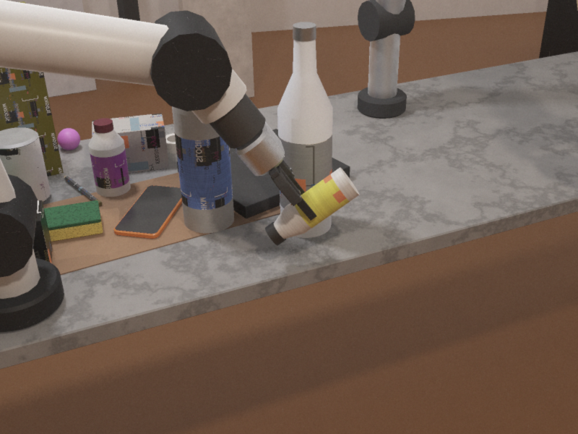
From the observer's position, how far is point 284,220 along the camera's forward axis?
948 mm

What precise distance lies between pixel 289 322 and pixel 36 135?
93.0cm

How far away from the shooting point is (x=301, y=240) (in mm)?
1047

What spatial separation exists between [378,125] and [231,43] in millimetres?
1806

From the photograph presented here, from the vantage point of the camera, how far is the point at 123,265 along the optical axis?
1.001 meters

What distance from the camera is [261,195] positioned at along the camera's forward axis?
3.663 ft

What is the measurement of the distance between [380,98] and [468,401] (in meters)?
0.707

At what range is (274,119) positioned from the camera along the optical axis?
1.431 m

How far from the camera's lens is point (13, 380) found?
66.70 inches

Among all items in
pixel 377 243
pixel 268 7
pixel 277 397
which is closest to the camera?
pixel 377 243

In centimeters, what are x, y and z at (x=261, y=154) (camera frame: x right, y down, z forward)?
(-3.4, -7.6, 87.2)

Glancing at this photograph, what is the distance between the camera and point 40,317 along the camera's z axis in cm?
88.6

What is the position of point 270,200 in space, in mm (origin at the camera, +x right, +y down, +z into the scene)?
(-28, -26, 1114)

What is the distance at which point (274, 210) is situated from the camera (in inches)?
44.03

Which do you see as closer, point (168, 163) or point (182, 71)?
point (182, 71)

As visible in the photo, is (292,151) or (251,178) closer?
(292,151)

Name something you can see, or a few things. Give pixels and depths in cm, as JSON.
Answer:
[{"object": "sponge", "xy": [74, 220], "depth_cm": 105.2}]

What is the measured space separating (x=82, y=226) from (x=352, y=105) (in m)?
0.661
